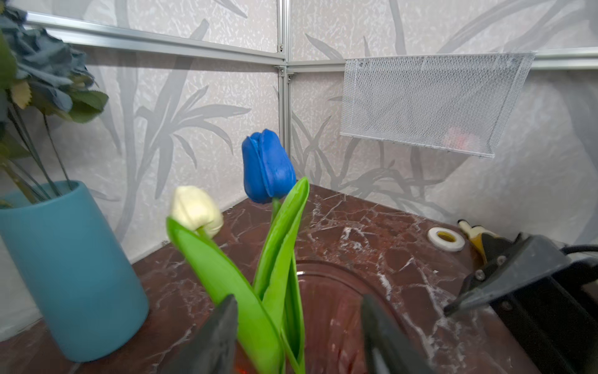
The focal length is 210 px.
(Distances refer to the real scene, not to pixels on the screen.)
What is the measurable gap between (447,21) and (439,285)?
54.7cm

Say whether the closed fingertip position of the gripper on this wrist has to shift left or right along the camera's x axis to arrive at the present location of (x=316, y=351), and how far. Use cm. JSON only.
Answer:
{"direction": "right", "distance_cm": 2.7}

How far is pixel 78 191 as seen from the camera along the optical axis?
0.238m

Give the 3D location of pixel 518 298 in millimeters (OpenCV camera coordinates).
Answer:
(165, 78, 156)

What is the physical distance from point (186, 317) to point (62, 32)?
433mm

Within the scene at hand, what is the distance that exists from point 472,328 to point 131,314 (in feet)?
1.690

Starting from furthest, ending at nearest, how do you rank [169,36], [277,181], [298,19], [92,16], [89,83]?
[298,19]
[169,36]
[92,16]
[89,83]
[277,181]

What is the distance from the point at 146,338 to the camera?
1.018ft

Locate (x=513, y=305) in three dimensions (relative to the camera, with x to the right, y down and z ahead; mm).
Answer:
(162, 83, 157)

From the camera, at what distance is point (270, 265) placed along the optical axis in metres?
0.117

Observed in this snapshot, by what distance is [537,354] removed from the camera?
145 mm

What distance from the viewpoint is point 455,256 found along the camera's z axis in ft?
1.519

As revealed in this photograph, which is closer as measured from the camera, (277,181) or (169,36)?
(277,181)

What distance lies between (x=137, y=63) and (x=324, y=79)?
19.53 inches

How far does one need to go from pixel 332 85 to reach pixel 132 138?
0.555 meters

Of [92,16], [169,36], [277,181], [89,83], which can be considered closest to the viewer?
[277,181]

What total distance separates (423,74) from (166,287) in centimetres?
71.4

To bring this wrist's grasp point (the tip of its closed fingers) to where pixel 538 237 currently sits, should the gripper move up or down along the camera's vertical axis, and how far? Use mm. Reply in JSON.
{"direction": "up", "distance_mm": 19}

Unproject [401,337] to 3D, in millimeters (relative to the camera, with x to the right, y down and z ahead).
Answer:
(34, 46, 68)

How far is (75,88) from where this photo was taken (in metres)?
0.260

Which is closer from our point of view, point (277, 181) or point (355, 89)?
point (277, 181)

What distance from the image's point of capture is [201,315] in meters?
0.341

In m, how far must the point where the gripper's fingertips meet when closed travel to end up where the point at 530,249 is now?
0.156

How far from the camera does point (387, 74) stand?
21.82 inches

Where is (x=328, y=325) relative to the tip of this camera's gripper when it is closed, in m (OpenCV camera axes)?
(0.048, 0.153, 0.235)

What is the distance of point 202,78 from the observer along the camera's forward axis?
519mm
